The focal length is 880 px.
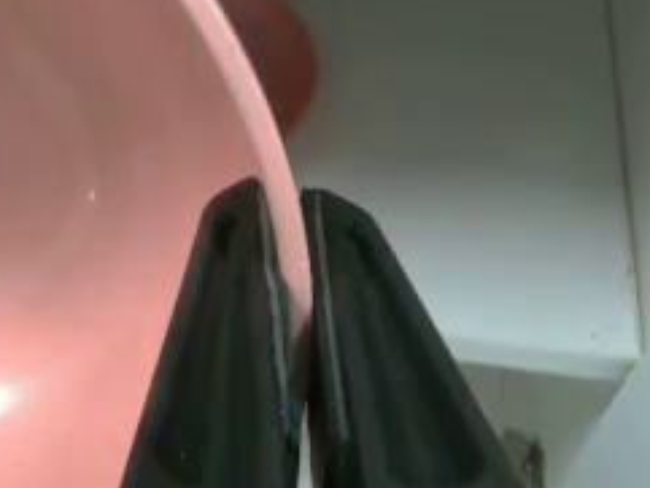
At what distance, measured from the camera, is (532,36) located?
45.0cm

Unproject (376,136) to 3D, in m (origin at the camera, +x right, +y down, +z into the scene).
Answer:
(0.022, -0.050, 0.415)

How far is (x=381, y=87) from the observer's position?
43.4 centimetres

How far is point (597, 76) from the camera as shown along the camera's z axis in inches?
17.02

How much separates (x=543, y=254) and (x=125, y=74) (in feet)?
0.868

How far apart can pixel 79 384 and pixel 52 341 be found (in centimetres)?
1.2

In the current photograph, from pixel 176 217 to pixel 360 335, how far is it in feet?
0.198

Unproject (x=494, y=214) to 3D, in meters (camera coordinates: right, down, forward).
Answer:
(0.071, -0.013, 0.388)

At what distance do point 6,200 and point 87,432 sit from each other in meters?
0.048

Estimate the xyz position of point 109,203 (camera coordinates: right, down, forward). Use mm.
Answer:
(-39, -7, 156)

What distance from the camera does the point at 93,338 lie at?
161mm

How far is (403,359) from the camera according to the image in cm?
9.1

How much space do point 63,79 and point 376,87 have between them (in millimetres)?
296

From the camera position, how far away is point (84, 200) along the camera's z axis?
0.159 meters

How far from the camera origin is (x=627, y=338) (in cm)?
35.7

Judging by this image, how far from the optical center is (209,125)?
13.2 centimetres

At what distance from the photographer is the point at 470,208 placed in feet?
1.278
